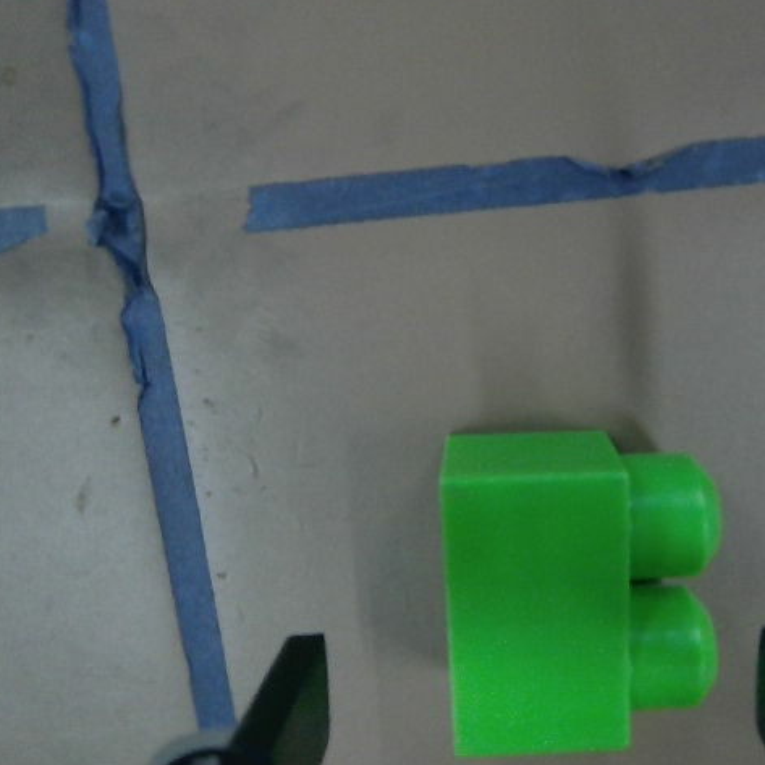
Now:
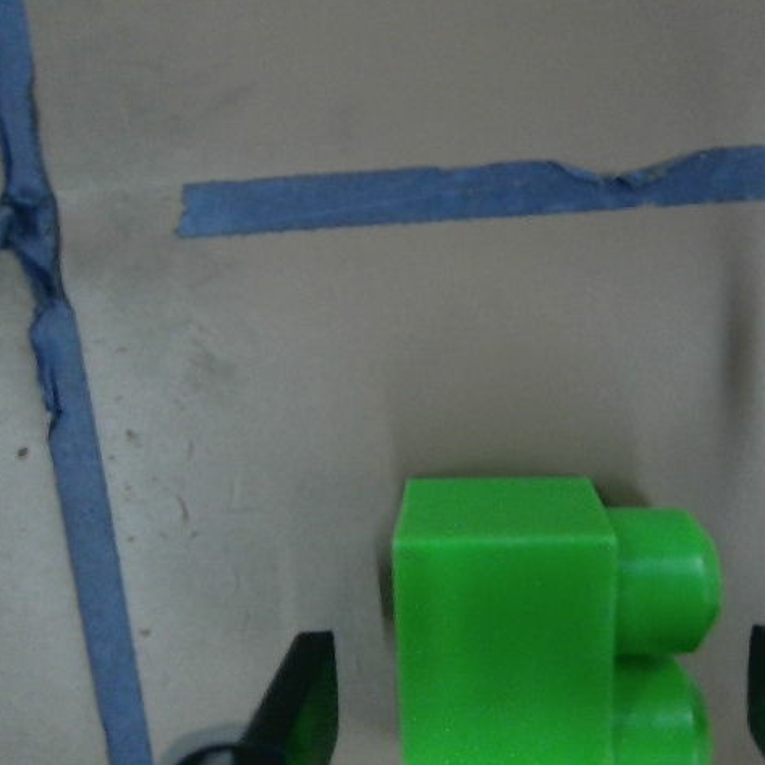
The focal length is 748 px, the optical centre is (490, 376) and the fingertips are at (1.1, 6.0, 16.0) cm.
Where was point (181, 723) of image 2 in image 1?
[254, 656]
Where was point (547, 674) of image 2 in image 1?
[572, 594]
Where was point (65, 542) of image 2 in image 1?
[153, 497]
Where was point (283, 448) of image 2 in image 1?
[339, 411]
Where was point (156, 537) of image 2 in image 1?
[230, 491]
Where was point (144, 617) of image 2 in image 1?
[221, 561]
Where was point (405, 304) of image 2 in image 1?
[440, 284]
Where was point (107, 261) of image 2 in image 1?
[186, 254]
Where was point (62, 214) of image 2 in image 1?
[147, 214]
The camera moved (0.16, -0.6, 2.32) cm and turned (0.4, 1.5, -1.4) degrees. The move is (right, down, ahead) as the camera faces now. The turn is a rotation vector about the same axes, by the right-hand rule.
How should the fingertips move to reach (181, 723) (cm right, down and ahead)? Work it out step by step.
In image 1: (254, 656)
Lens distortion: small
Corrected for the turn = (254, 656) rotated by (-0.4, -1.5, 1.4) degrees = (225, 658)
Shift in y = 658 - 723 = -65 px
Pixels from centre = 658 - 376 = 282 px
Depth = (focal length · move down - pixels from centre · move ahead) / shift = (748 · (-0.6) - 282 · 2.32) / (-65) = (-448.8 - 654.24) / (-65) = -1103.04 / (-65) = 17.0 cm
Right of the camera = (x - centre x) · depth / focal length = (181 - 490) · 17.0 / 748 = -7.0 cm
Down from the camera = (y - centre y) · depth / focal length = (723 - 376) · 17.0 / 748 = 7.9 cm
Offset = (right, down, depth) - fingertips = (-7.0, 7.9, 17.0) - (1.1, 6.0, 16.0) = (-8.1, 1.9, 1.0) cm
Between the fingers? no
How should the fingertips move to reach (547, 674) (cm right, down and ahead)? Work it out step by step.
In image 1: (572, 594)
Lens distortion: small
Corrected for the turn = (572, 594) rotated by (-0.4, -1.5, 1.4) degrees = (547, 601)
Shift in y = 601 - 674 = -73 px
Pixels from centre = 601 - 376 = 225 px
Depth = (focal length · move down - pixels from centre · move ahead) / shift = (748 · (-0.6) - 225 · 2.32) / (-73) = (-448.8 - 522) / (-73) = -970.8 / (-73) = 13.3 cm
Right of the camera = (x - centre x) · depth / focal length = (547 - 490) · 13.3 / 748 = 1.0 cm
Down from the camera = (y - centre y) · depth / focal length = (674 - 376) · 13.3 / 748 = 5.3 cm
Offset = (right, down, depth) - fingertips = (1.0, 5.3, 13.3) - (1.1, 6.0, 16.0) = (-0.1, -0.7, -2.7) cm
Between the fingers? maybe
